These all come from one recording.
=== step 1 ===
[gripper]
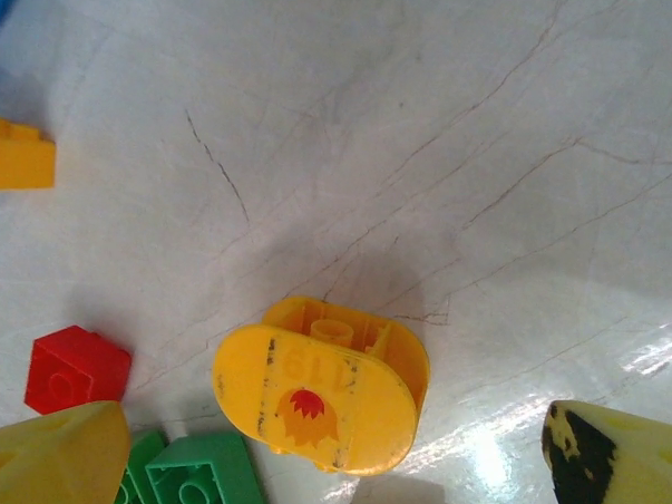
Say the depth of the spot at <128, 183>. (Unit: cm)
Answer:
About 16.9 centimeters.
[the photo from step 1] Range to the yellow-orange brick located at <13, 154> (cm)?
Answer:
About 16.2 centimeters.
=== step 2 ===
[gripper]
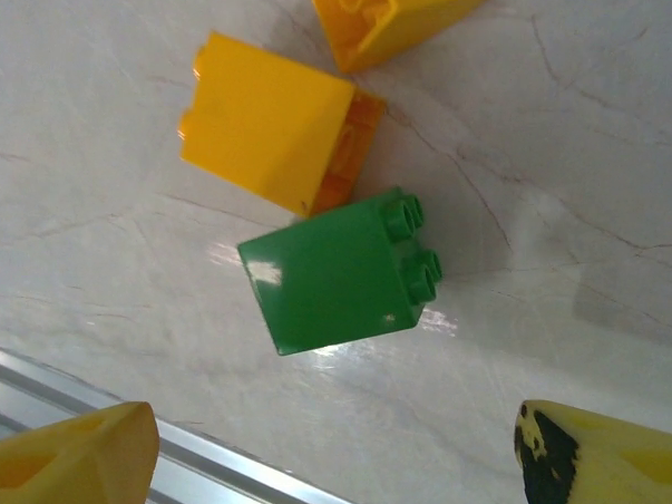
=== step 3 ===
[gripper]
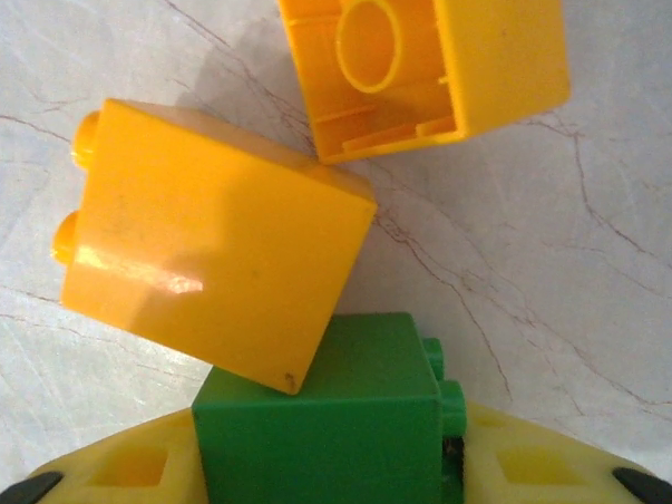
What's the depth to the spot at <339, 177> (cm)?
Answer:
About 7.2 centimeters.
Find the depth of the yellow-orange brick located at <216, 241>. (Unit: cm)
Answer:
About 6.2 centimeters.
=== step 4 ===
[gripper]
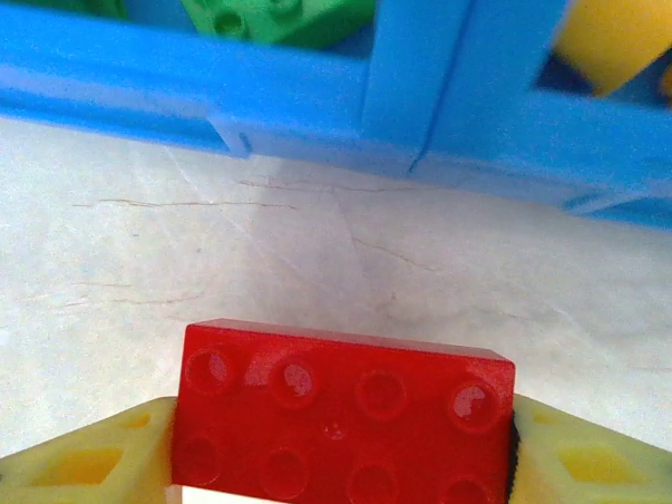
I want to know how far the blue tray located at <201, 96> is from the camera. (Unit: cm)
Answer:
About 8.1 centimeters.
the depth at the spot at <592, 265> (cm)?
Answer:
About 13.4 centimeters.
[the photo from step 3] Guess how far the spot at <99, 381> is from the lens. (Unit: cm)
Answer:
About 10.4 centimeters.
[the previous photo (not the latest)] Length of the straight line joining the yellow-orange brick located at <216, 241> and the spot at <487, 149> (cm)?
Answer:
About 5.5 centimeters.
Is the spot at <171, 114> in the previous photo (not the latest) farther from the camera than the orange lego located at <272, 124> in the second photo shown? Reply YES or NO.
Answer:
NO.
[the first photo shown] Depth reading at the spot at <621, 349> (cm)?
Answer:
About 12.6 centimeters.
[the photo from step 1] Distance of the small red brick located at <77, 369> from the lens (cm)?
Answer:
About 16.2 centimeters.
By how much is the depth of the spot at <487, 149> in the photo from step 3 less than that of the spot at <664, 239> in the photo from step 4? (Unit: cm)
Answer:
4.8 centimeters.
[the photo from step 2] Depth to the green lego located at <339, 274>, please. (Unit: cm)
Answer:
About 10.3 centimeters.
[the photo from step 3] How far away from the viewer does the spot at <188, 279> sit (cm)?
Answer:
About 6.4 centimeters.
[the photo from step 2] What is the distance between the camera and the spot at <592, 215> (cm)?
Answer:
About 11.2 centimeters.
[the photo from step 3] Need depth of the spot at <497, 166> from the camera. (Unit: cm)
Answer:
About 8.6 centimeters.
